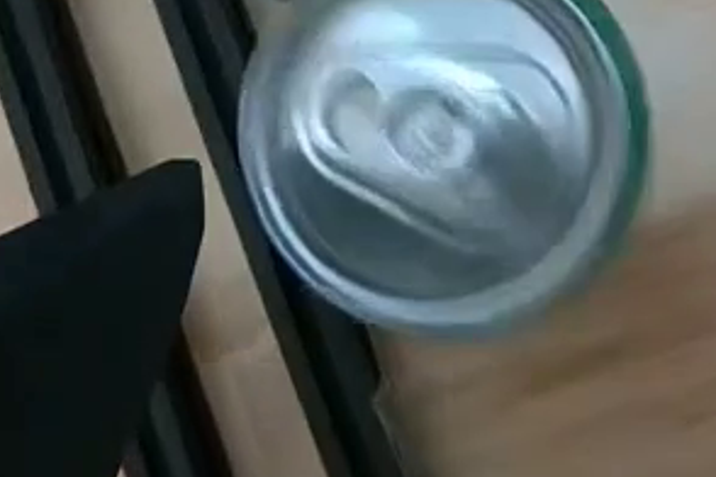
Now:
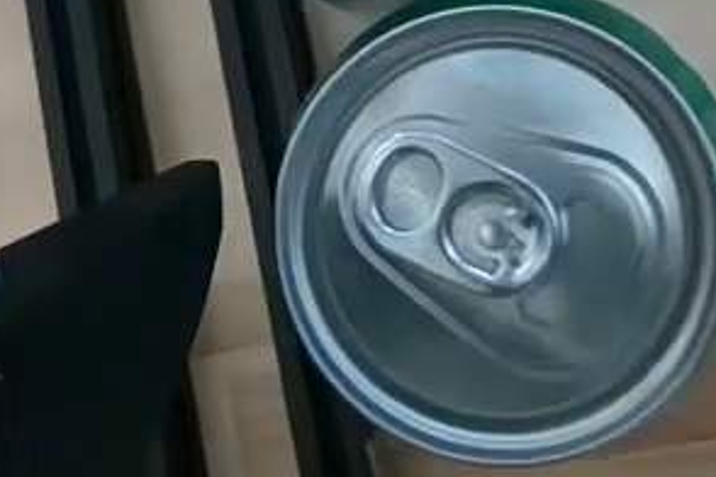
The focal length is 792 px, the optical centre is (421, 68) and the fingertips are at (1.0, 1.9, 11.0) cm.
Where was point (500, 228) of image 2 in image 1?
[433, 127]
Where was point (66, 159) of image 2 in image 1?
[47, 188]
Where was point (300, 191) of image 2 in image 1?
[258, 128]
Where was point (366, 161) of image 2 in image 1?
[312, 94]
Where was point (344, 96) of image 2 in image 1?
[282, 44]
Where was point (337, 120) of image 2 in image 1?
[280, 65]
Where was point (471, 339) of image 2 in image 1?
[423, 226]
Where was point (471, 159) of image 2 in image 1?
[401, 75]
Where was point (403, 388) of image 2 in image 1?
[372, 281]
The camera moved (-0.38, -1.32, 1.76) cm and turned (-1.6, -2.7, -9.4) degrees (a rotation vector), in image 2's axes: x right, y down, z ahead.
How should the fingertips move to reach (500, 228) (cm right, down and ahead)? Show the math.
Same point in image 1: (433, 127)
Lens distortion: small
With the camera's turn undone = (433, 127) rotated by (1.6, 2.7, 9.4) degrees = (462, 109)
Parallax in y = 109 - 228 = -119 px
Pixels from centre = 109 - 68 = 41 px
Depth = (focal length · move down - pixels from centre · move ahead) / parallax = (792 · (-1.32) - 41 · 1.76) / (-119) = (-1045.44 - 72.16) / (-119) = -1117.6 / (-119) = 9.4 cm
Right of the camera = (x - centre x) · depth / focal length = (500 - 421) · 9.4 / 792 = 0.9 cm
Down from the camera = (y - centre y) · depth / focal length = (228 - 68) · 9.4 / 792 = 1.9 cm
From the fingertips = (right, down, depth) - fingertips = (0.9, 1.9, 9.4) - (1.0, 1.9, 11.0) = (-0.1, 0.0, -1.6) cm
Between the fingers? yes
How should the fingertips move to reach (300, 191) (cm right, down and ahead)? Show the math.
Same point in image 1: (258, 128)
Lens distortion: small
With the camera's turn undone = (258, 128) rotated by (1.6, 2.7, 9.4) degrees = (291, 81)
Parallax in y = 81 - 191 = -110 px
Pixels from centre = 81 - 68 = 13 px
Depth = (focal length · move down - pixels from centre · move ahead) / parallax = (792 · (-1.32) - 13 · 1.76) / (-110) = (-1045.44 - 22.88) / (-110) = -1068.32 / (-110) = 9.7 cm
Right of the camera = (x - centre x) · depth / focal length = (300 - 421) · 9.7 / 792 = -1.5 cm
Down from the camera = (y - centre y) · depth / focal length = (191 - 68) · 9.7 / 792 = 1.5 cm
From the fingertips = (right, down, depth) - fingertips = (-1.5, 1.5, 9.7) - (1.0, 1.9, 11.0) = (-2.5, -0.4, -1.3) cm
Between the fingers? maybe
